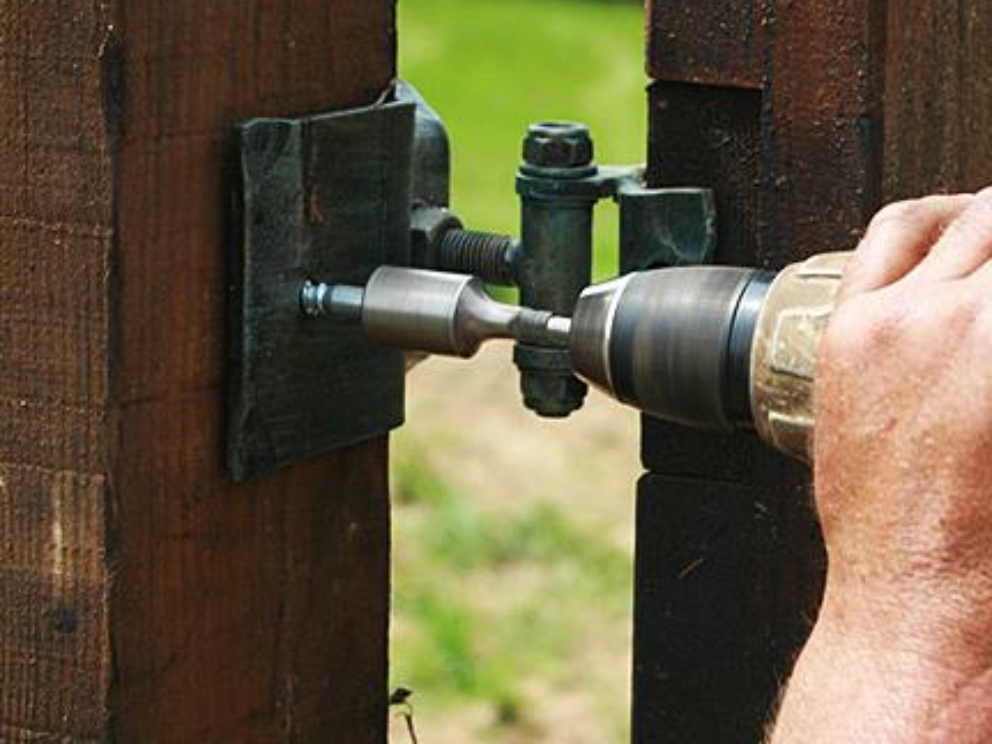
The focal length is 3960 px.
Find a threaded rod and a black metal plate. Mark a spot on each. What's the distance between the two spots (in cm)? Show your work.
Threaded rod: at (479, 256), depth ≈ 144.7 cm
Black metal plate: at (318, 238), depth ≈ 140.2 cm
Gap in the image plane ≈ 5.6 cm
Depth gap = 144.7 − 140.2 = 4.5 cm
Total distance = √(gap in the image plane² + depth gap²) = √(5.6² + 4.5²) = 7.2 cm
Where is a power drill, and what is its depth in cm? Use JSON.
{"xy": [634, 337], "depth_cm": 132.1}
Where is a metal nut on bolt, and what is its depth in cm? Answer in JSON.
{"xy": [558, 146], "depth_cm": 144.4}
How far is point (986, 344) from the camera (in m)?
1.178
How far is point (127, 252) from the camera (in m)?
1.336
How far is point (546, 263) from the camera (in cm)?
143.8
